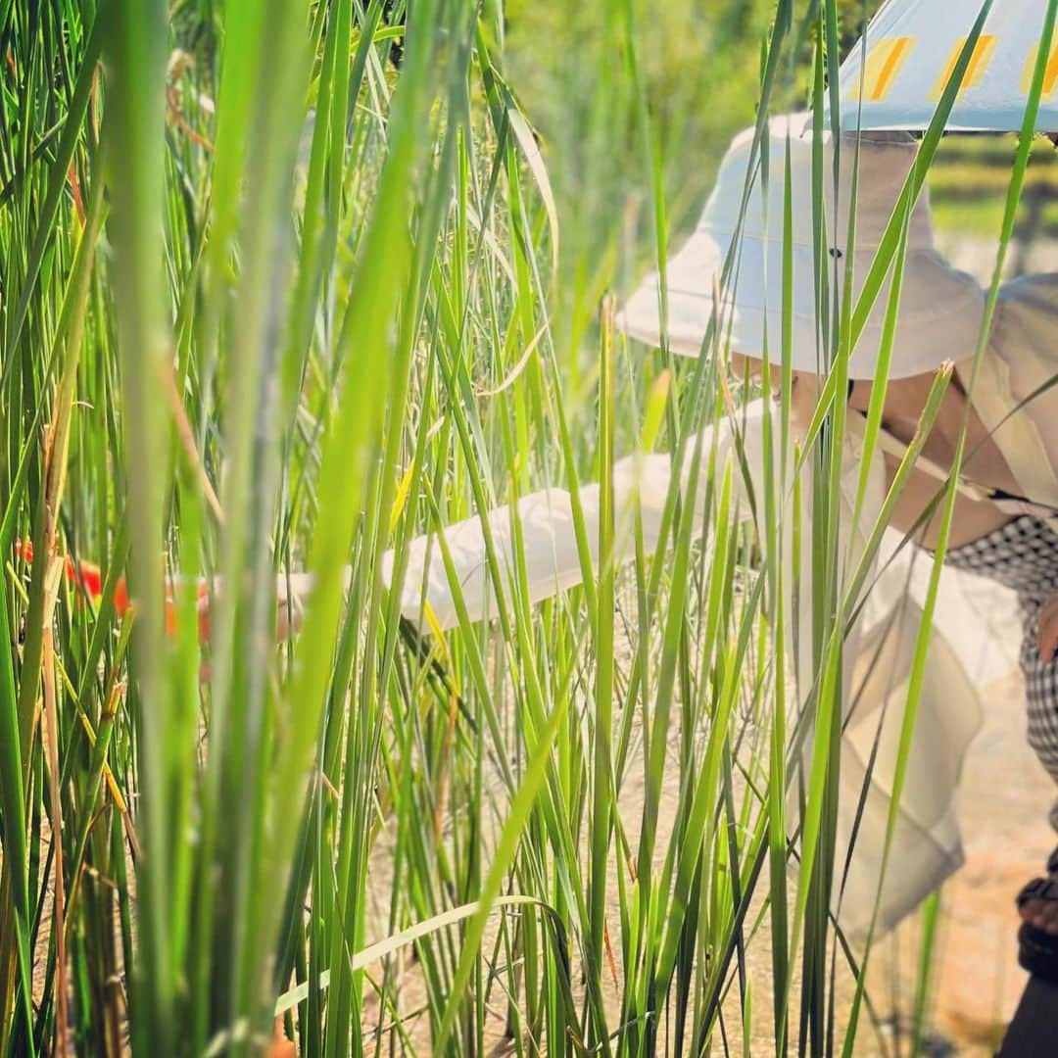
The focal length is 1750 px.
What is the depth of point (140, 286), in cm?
75.5
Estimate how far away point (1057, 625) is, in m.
1.793
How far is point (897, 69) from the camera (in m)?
1.618
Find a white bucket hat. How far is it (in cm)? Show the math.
Position in the image: (761, 261)
Endpoints: (652, 273), (977, 282)
Size in the image = √((977 - 652)² + (282 - 273)²) = 325 px
True size ≈ 31.0 cm
Distance from the camera = focal length × true size / size in the image = 1750 × 31.0 / 325 = 166.9 cm
